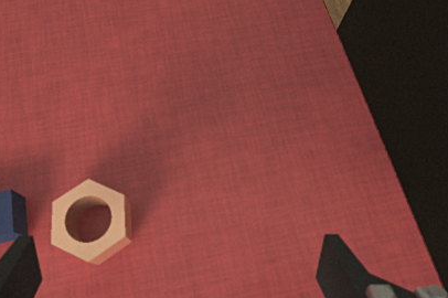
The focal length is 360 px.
Relative to the gripper's current aim, how far over and up or down is point [11, 0]?
Answer:
10.5 cm to the left, 8.2 cm up.
Left/right offset of the nut with respect to the end effector?
Answer:
4.8 cm to the left.
Tell me how far the end effector's fingertips are from point [88, 253].
Answer:
Approx. 4.6 cm.
